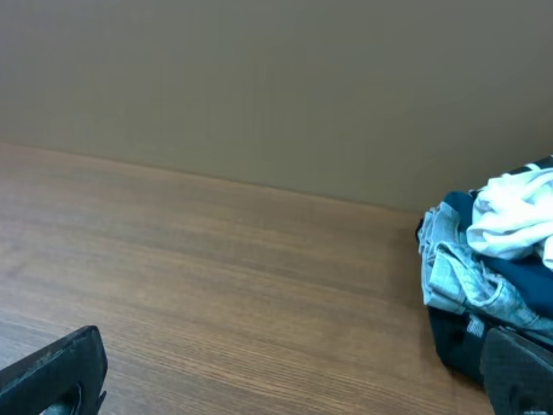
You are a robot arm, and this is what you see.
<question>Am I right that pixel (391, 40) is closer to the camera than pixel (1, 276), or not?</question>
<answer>No</answer>
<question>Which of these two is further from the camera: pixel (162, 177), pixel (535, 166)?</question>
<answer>Pixel (162, 177)</answer>
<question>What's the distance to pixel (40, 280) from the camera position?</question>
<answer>41.5 cm</answer>
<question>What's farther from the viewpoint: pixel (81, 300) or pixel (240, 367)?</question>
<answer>Pixel (81, 300)</answer>
